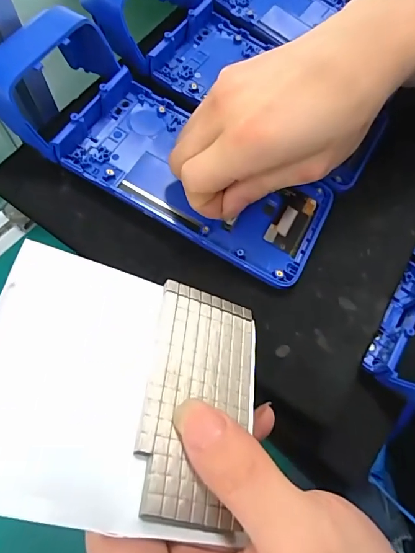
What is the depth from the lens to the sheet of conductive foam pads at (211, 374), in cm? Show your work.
Opposite edges: (211, 294), (183, 526)
Physical size across the view ≈ 10.0 cm
Size in the image = √((211 - 183)² + (526 - 294)²) = 234 px
Focal length ≈ 400 px
Depth = focal length × physical size / size in the image = 400 × 10.0 / 234 = 17.1 cm
